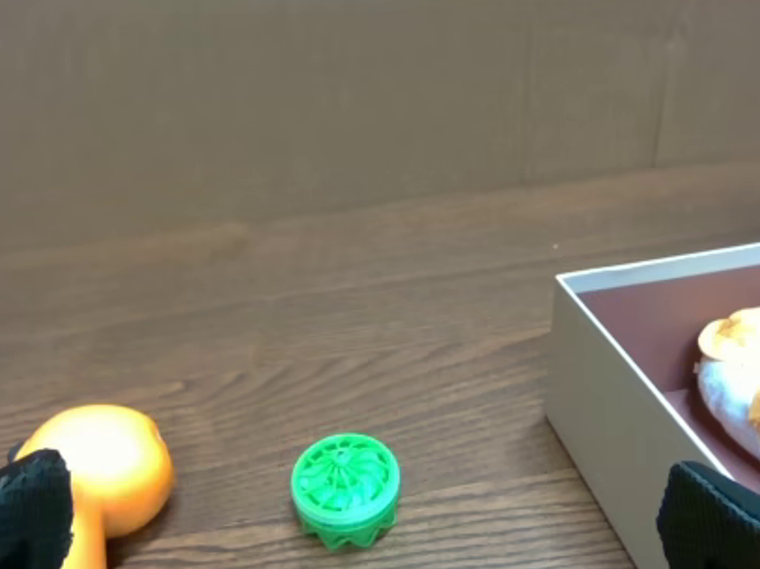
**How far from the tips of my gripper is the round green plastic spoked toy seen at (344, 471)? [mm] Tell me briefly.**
202 mm.

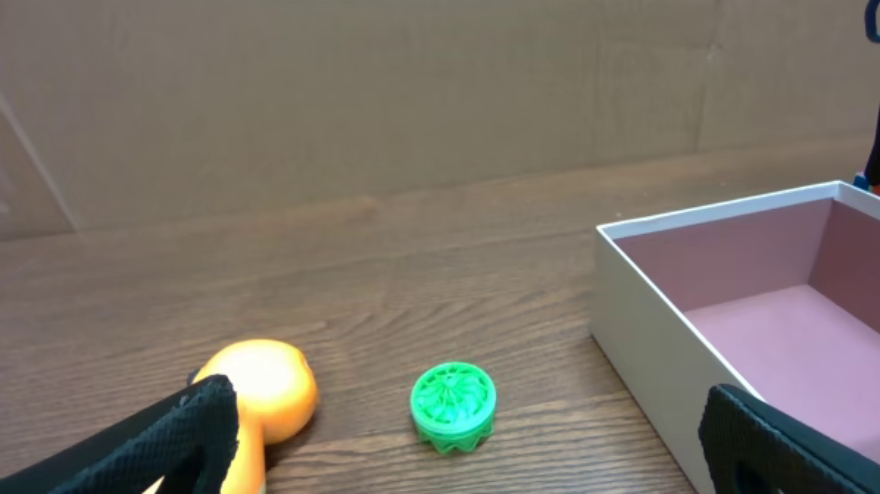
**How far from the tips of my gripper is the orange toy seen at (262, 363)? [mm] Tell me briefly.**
217 mm.

